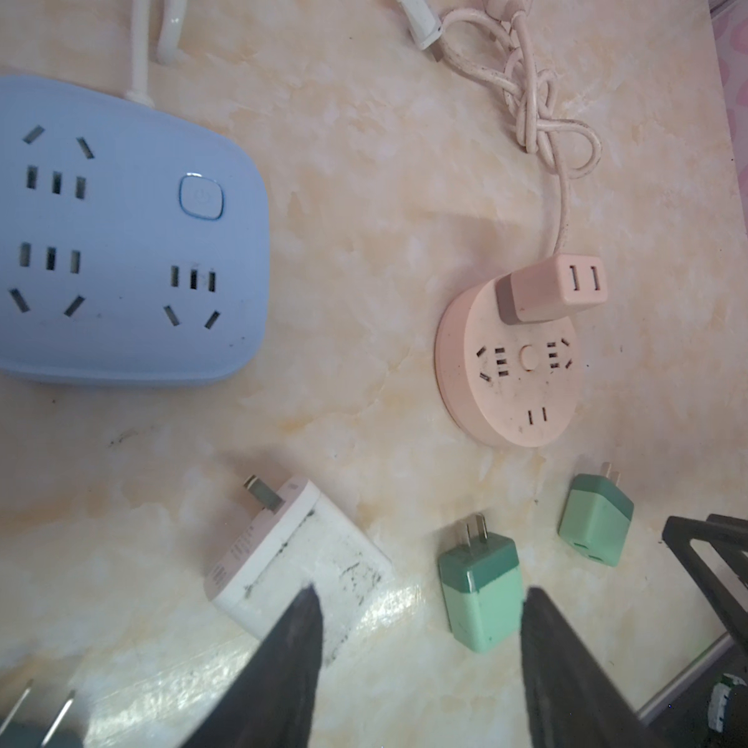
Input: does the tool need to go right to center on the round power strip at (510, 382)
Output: Yes.
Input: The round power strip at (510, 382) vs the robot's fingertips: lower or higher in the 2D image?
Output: In the 2D image, the round power strip at (510, 382) appears higher than the robot's fingertips.
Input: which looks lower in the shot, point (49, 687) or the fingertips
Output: In the shot, point (49, 687) appears lower than the fingertips.
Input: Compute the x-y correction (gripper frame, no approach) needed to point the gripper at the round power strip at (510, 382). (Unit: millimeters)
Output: Move 52 millimetres right and 26 millimetres down.
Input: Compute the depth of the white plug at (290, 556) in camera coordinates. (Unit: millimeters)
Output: It's 165 millimetres away.
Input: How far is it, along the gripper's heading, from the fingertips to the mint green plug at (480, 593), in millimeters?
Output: Close to 83 millimetres.
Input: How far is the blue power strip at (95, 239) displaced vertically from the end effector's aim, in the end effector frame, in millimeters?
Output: Shift 62 millimetres up to line up.
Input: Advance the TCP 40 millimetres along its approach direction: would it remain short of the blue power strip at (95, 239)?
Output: Yes.
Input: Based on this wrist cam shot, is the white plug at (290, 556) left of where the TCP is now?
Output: Yes.
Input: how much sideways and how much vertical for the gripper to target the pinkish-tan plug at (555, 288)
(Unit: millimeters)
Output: Slide 68 millimetres right and 28 millimetres up.
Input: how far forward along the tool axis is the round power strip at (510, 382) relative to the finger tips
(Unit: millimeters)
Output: Around 153 millimetres to go.
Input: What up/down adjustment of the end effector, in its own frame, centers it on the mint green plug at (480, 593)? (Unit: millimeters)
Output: You'd move 105 millimetres down.
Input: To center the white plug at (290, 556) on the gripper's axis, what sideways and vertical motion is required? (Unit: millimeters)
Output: Shift 52 millimetres left and 47 millimetres down.
